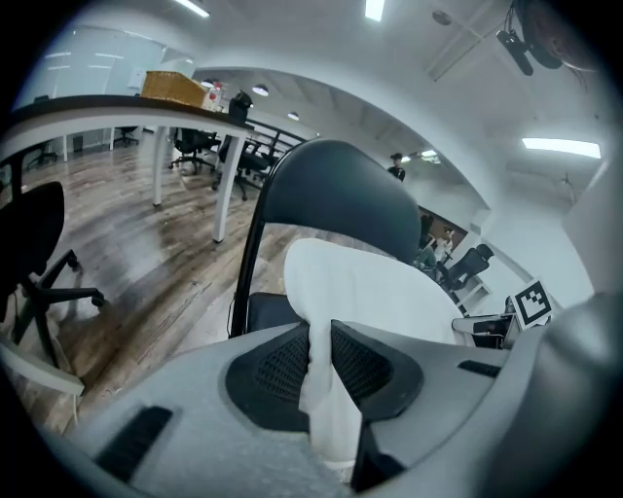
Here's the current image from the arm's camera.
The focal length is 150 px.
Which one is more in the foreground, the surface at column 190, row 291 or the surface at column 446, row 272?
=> the surface at column 190, row 291
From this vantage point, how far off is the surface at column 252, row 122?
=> 227.5 cm
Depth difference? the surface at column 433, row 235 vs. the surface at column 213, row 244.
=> 260.2 cm
